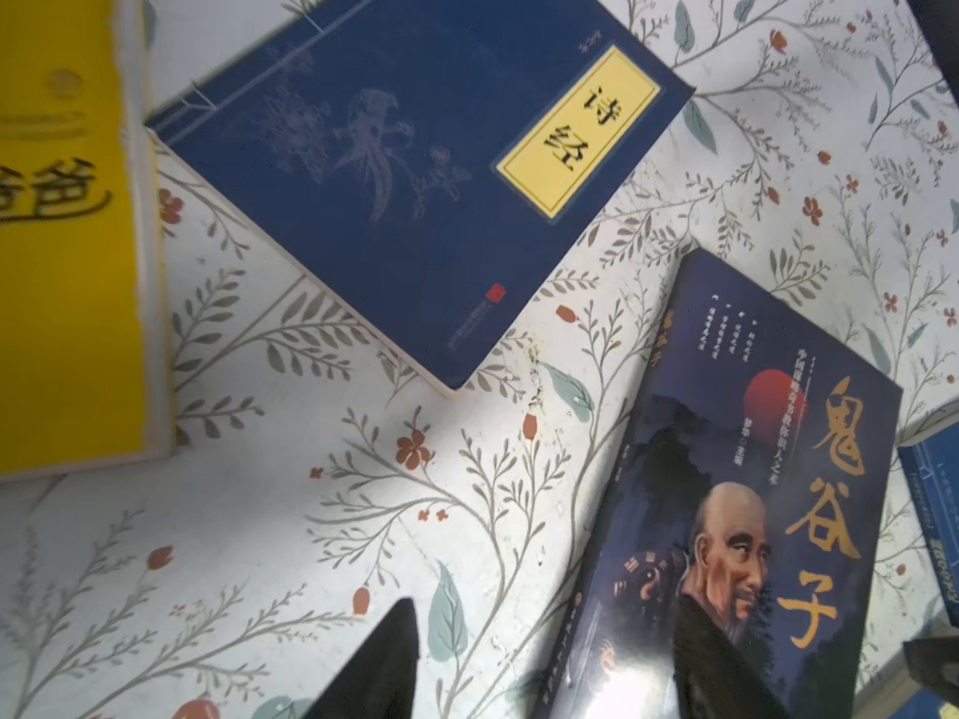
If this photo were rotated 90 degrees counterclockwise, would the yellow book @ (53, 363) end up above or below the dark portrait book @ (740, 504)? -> below
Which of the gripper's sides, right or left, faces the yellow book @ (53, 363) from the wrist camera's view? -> left
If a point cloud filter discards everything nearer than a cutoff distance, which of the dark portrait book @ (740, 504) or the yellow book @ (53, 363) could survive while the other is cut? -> the dark portrait book
